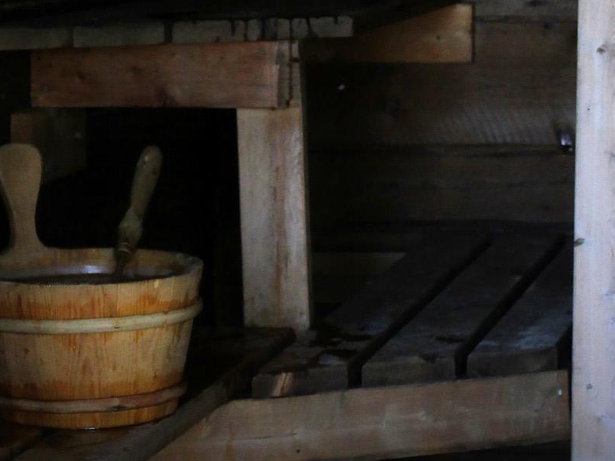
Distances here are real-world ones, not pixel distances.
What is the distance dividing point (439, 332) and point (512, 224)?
1501 millimetres

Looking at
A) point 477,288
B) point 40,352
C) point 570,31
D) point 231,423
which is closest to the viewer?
point 40,352

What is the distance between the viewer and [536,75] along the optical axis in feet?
15.6

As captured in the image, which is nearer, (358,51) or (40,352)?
(40,352)

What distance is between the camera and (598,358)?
115 inches

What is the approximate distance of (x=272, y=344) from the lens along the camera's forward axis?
323 centimetres

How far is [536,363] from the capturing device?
3167 mm

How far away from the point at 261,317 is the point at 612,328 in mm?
854

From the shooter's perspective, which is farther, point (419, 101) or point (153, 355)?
point (419, 101)

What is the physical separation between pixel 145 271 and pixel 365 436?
0.61 metres

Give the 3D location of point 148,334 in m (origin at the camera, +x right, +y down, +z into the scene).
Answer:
(-0.28, 0.18, 2.59)

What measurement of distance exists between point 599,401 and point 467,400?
32cm

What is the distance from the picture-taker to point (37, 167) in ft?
9.30

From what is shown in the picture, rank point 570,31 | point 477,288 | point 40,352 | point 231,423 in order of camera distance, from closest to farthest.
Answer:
point 40,352 → point 231,423 → point 477,288 → point 570,31

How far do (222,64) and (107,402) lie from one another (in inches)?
35.7

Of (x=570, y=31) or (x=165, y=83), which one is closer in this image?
(x=165, y=83)

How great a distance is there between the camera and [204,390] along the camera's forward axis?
9.38 feet

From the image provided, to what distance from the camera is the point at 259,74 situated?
320 cm

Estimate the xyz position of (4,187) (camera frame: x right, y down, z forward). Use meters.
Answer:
(-0.58, -0.08, 2.82)

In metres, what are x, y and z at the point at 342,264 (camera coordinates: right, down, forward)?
(0.11, 0.11, 4.64)

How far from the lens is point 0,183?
2.82 metres

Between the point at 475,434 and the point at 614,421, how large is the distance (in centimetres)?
34

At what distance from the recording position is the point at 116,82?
3.29 m
